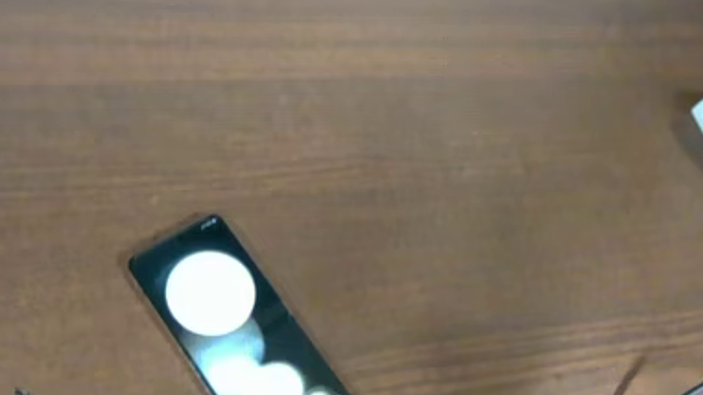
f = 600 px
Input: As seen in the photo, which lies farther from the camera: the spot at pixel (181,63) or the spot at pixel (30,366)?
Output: The spot at pixel (181,63)
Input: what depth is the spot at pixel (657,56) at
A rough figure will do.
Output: 0.67 metres
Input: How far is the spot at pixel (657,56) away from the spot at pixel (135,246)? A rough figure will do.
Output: 0.58 metres
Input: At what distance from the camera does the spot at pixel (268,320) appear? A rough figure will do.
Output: 0.38 metres
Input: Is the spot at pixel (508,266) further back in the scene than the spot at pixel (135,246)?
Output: Yes
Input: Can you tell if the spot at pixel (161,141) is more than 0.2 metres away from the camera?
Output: Yes
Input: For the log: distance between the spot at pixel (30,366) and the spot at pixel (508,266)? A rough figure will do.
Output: 0.34 metres
